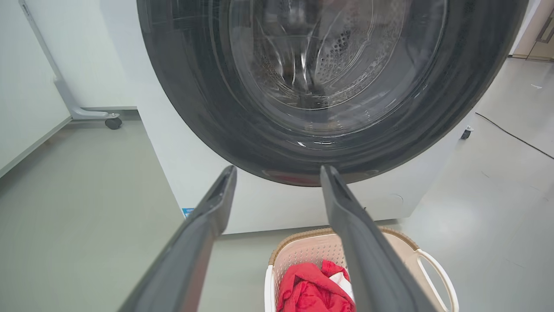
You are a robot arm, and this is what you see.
How do point (136, 30) and point (47, 98) compare, which is closer to the camera? point (136, 30)
Range to point (431, 199), in centimetres? 70.5 centimeters
camera to point (317, 121) distance pls
Use centimetres. 37.2 centimeters
